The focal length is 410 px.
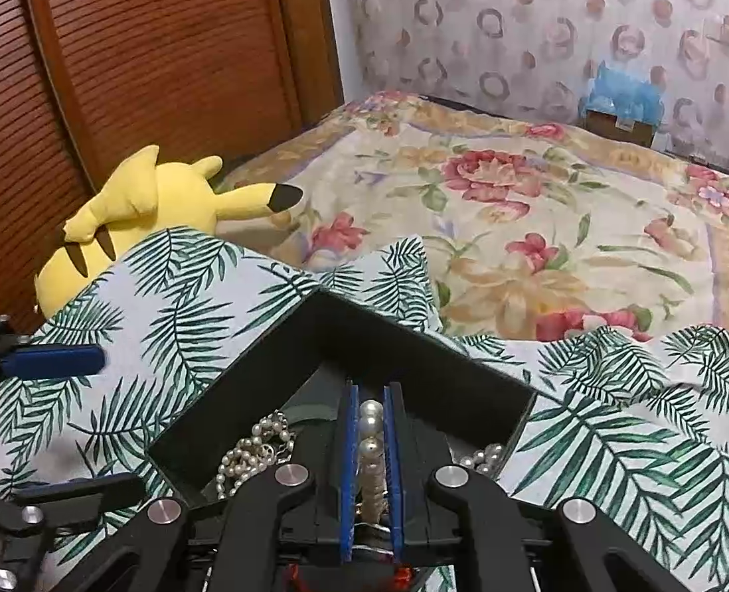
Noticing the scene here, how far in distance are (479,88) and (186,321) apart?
76.73 inches

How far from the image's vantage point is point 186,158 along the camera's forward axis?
98.1 cm

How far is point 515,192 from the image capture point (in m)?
0.89

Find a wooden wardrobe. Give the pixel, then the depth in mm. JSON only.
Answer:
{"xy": [74, 47], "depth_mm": 597}

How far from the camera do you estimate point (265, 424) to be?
20.9 cm

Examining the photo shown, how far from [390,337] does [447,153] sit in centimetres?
98.1

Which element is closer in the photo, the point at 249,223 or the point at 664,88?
the point at 249,223

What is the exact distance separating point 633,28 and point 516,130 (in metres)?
0.93

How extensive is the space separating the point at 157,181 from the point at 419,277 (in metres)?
0.48

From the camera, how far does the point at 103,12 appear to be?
2.003 feet

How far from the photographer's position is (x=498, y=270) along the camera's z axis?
2.246 feet

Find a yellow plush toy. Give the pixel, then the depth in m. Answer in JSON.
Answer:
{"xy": [154, 220], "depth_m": 0.629}

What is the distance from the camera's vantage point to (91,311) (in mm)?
331

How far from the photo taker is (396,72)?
6.461 feet

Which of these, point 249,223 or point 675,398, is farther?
point 249,223

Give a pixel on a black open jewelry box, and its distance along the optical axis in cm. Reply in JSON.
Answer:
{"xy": [373, 339], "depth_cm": 20.8}

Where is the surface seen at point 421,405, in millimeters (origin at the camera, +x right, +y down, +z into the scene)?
(30, 58, 209)

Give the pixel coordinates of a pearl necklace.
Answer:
[371,439]

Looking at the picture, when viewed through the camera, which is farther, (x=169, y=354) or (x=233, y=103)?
(x=233, y=103)

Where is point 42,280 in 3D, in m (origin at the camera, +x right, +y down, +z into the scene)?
(-0.544, -0.026, 0.533)

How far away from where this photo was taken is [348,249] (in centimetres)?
76.0
